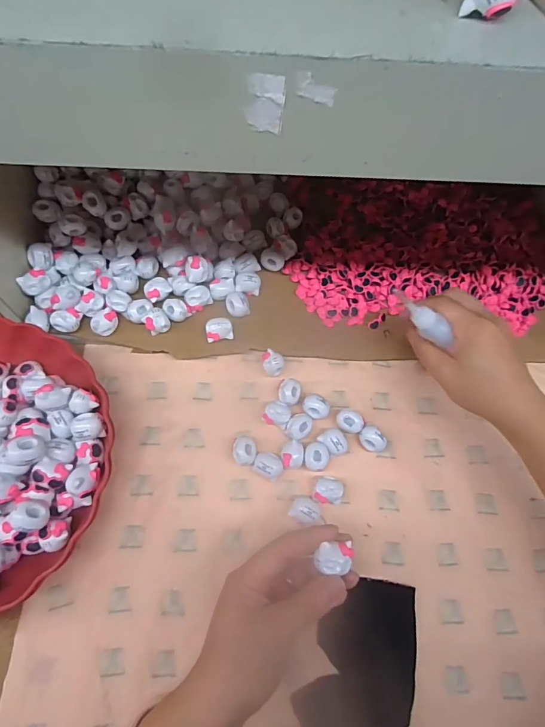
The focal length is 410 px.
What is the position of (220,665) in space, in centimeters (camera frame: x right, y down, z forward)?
(-3.2, 18.9, 25.8)

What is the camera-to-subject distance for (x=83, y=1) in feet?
0.608

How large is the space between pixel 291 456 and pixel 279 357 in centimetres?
9.2

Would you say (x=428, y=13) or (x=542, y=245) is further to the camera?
(x=542, y=245)

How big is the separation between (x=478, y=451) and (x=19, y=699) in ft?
1.367

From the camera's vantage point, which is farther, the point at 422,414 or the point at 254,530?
the point at 422,414

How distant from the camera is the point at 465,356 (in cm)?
32.2

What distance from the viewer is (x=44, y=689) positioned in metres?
0.302

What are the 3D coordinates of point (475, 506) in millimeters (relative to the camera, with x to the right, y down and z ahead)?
(183, 129, 371)

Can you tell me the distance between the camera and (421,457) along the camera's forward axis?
1.275 feet

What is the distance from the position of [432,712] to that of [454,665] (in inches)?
1.44

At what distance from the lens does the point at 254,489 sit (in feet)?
1.213

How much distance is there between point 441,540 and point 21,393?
15.00 inches

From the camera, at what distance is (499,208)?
45.8 cm

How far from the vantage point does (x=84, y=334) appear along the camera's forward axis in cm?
40.6

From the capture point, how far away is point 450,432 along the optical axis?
395 millimetres

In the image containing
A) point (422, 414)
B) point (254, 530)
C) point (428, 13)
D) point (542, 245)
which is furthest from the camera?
point (542, 245)

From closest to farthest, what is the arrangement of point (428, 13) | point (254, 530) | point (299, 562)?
point (428, 13) → point (299, 562) → point (254, 530)

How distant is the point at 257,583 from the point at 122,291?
28.6 cm

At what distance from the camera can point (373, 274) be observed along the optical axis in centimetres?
43.7

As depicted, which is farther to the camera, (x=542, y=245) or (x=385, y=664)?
(x=542, y=245)

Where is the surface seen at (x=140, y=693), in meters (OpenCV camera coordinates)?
(-0.097, 0.243, 0.304)
